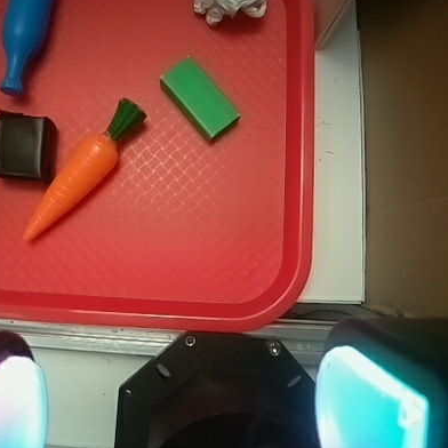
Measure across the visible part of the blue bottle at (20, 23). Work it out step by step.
Real span ≈ 3.3 cm
Edges: (4, 20), (47, 30)
Span in pixels = √((47 − 4)² + (30 − 20)²) = 44 px
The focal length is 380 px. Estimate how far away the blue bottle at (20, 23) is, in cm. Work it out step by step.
Depth = focal length × real span ÷ span in pixels = 380 × 3.3 ÷ 44 = 28.5 cm
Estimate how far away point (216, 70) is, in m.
0.30
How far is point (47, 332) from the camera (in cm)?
29.0
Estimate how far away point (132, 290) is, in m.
0.29
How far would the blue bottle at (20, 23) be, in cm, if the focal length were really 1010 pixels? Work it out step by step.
Depth = focal length × real span ÷ span in pixels = 1010 × 3.3 ÷ 44 = 75.8 cm
